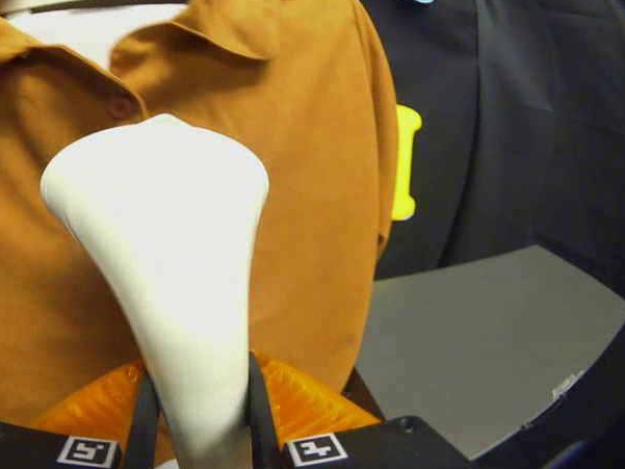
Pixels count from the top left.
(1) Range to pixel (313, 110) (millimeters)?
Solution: It's roughly 210 mm from the lens.
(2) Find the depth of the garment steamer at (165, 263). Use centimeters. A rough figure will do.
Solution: The garment steamer at (165, 263) sits about 10 cm away.
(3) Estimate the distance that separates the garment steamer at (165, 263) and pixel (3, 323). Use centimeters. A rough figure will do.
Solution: Straight line: 17 cm.
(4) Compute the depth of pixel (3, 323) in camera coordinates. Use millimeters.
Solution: It's roughly 151 mm from the lens.
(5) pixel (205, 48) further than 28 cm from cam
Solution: no
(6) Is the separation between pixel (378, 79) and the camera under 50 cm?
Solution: yes
